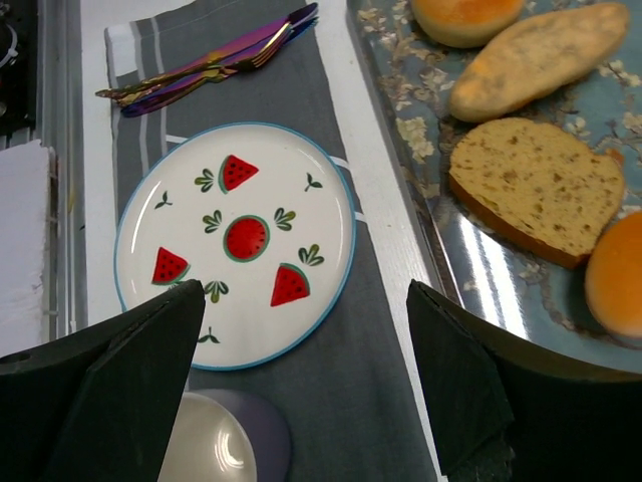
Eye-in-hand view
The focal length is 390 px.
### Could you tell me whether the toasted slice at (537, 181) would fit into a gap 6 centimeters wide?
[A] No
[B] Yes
[A]

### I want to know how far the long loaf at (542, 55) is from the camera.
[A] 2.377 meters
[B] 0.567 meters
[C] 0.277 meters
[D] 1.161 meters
[C]

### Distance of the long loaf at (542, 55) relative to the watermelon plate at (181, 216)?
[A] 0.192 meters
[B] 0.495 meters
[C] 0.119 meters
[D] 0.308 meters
[D]

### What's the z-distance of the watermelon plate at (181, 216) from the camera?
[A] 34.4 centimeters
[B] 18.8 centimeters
[A]

